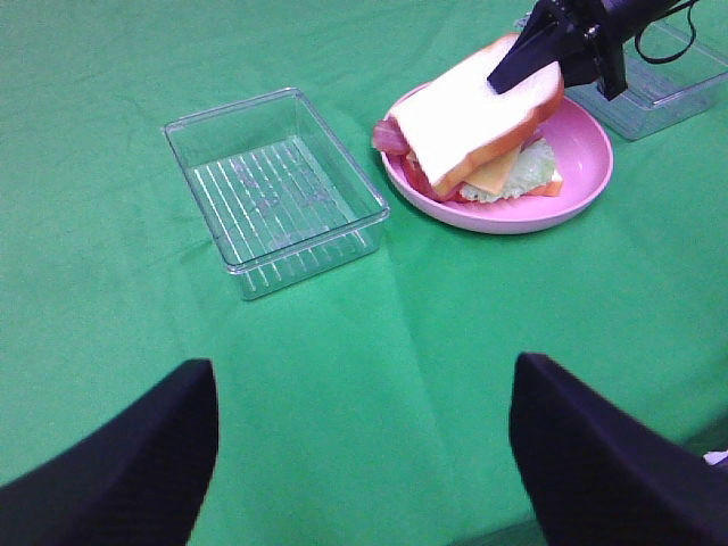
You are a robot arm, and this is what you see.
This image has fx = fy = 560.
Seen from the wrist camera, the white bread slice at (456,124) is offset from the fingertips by 8.4cm to the right.
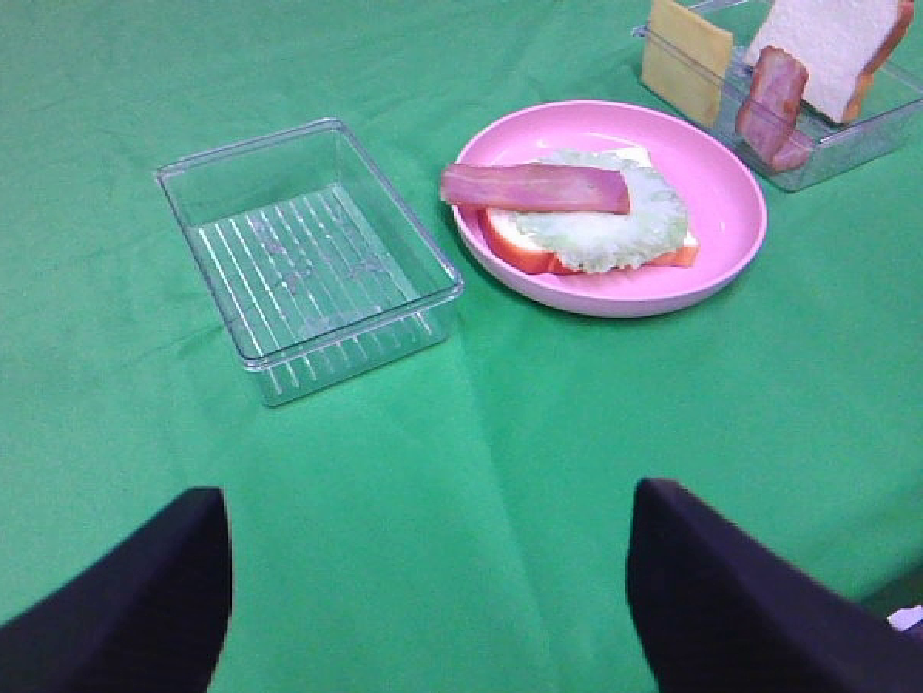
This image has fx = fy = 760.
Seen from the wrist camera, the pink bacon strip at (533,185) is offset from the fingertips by 7.8cm to the right.
